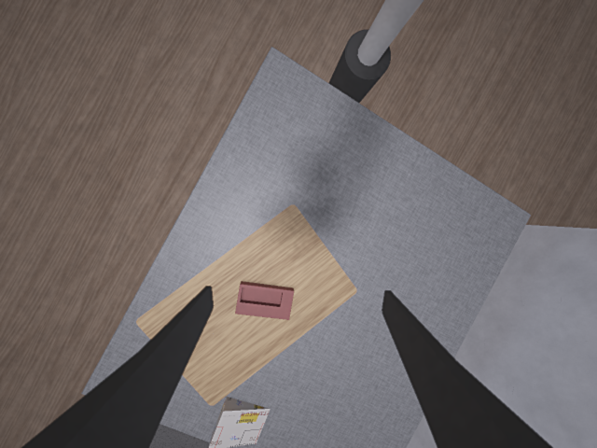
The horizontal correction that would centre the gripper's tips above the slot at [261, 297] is 119 millimetres.
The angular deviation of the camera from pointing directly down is 8 deg.
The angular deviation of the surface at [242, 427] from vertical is 69 deg.
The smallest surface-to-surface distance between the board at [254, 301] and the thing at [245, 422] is 174 millimetres.
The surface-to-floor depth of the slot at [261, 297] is 14 millimetres.
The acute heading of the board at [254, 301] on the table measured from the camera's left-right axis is 10 deg.
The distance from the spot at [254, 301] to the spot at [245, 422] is 235 millimetres.
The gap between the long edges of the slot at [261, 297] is 28 millimetres.
